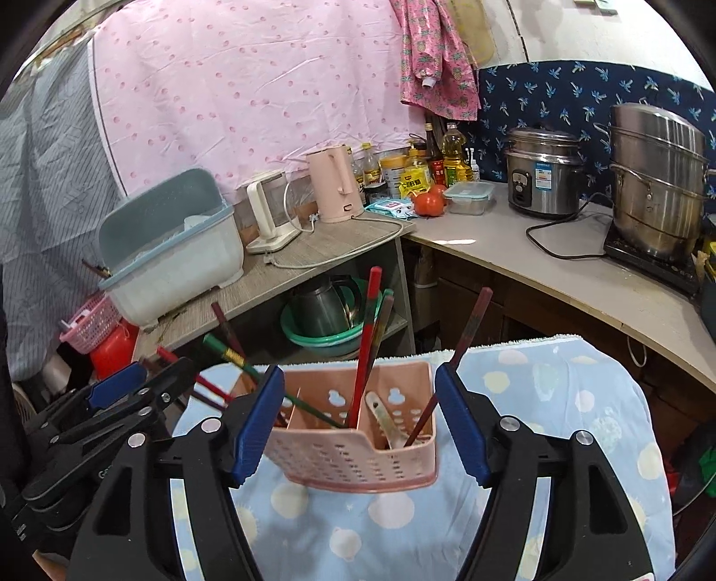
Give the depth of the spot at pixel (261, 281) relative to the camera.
It's roughly 63.0 cm from the lens.

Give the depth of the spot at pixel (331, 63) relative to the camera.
It's roughly 73.9 cm from the lens.

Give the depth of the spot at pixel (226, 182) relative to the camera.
It's roughly 73.2 cm from the lens.

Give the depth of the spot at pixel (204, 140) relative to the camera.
It's roughly 63.8 cm from the lens.

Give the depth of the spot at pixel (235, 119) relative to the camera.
It's roughly 66.9 cm from the lens.

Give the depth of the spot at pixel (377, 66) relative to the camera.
It's roughly 83.5 cm from the lens.

